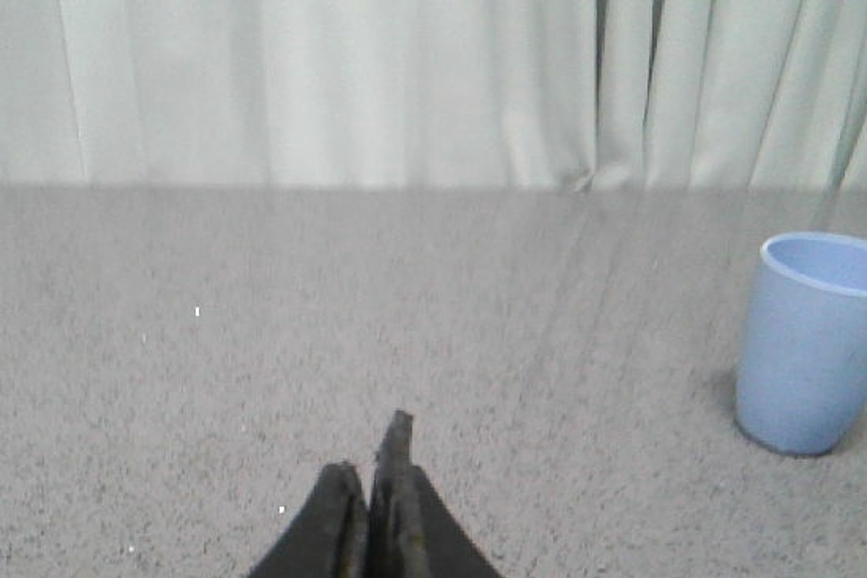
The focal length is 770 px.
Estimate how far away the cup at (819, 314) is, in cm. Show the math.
Physical size ≈ 12.4 cm
Edge pixels: (797, 453), (833, 234)
Size in pixels = √((833 - 797)² + (453 - 234)²) = 222 px
Distance = focal length · physical size / size in pixels = 770 · 12.4 / 222 = 43.0 cm
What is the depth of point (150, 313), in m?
0.563
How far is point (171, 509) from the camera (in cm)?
38.4
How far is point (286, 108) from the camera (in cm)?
77.9
